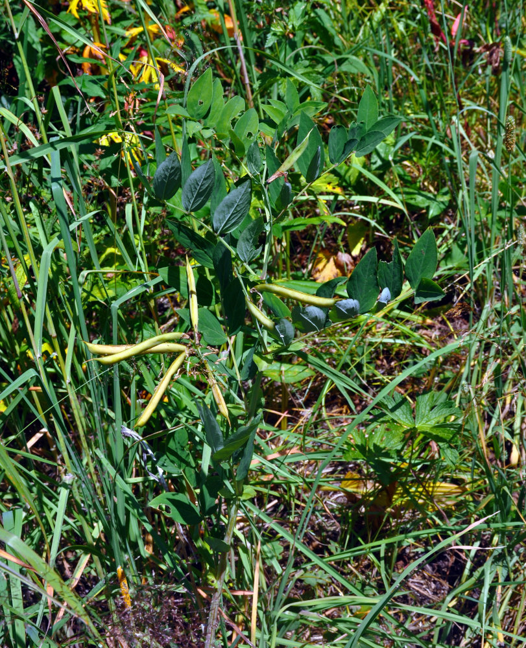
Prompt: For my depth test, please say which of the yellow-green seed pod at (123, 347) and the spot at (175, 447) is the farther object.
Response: the spot at (175, 447)

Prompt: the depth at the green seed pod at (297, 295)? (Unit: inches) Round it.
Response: 19 in

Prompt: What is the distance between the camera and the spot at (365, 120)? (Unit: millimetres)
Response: 588 mm

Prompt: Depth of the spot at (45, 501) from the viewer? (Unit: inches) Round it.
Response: 28 in

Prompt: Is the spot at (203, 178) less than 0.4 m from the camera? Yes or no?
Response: no

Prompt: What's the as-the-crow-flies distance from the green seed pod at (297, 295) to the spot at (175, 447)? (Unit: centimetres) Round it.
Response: 20 cm

